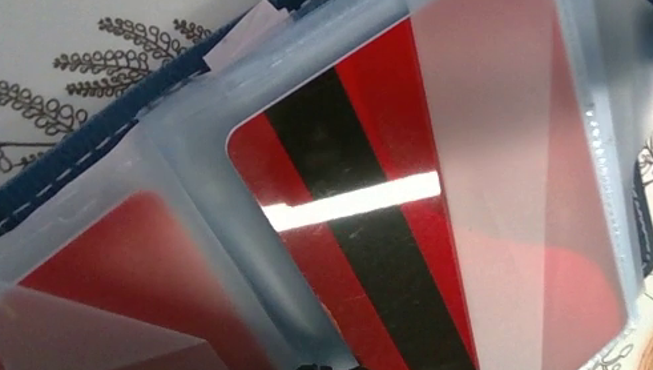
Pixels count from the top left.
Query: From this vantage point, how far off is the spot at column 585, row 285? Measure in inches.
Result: 4.4 in
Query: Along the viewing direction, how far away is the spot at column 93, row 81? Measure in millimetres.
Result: 73 mm
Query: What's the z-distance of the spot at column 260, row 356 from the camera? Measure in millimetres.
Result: 83 mm
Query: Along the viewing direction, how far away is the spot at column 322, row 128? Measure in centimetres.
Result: 7.6 cm
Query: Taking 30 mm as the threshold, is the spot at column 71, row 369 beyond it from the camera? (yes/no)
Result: yes
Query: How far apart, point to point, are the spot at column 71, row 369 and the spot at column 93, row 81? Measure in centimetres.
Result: 3.6 cm
